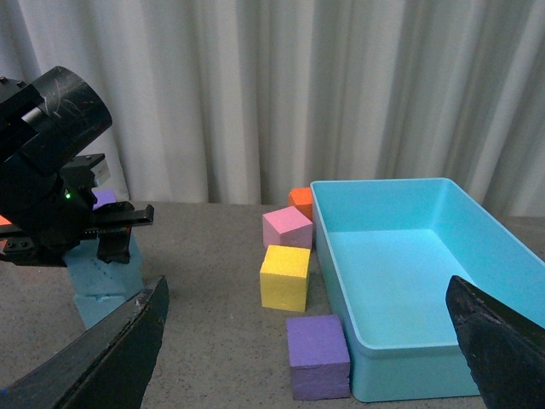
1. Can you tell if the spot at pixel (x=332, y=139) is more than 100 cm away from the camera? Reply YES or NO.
NO
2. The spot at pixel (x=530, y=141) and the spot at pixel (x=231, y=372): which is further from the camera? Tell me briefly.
The spot at pixel (x=530, y=141) is further away.
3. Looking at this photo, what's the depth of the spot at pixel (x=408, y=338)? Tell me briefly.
About 40.8 cm.
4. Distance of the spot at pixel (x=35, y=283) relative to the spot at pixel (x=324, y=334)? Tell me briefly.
They're about 43.7 cm apart.
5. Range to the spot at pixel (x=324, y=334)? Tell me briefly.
I'd estimate 34.6 cm.
